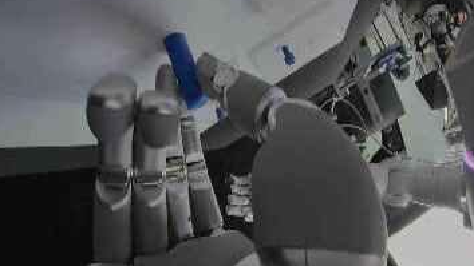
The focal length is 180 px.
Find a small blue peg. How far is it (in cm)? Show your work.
Location: (184, 67)
Opposite edges: (173, 32), (197, 107)
Apparent size = √((197 − 173)² + (107 − 32)²) = 79 px
Real size ≈ 4.8 cm
Distance from the camera = focal length × real size / apparent size = 180 × 4.8 / 79 = 10.9 cm
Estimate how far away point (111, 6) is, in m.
0.080
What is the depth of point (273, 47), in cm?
20.3
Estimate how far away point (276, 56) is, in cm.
23.3
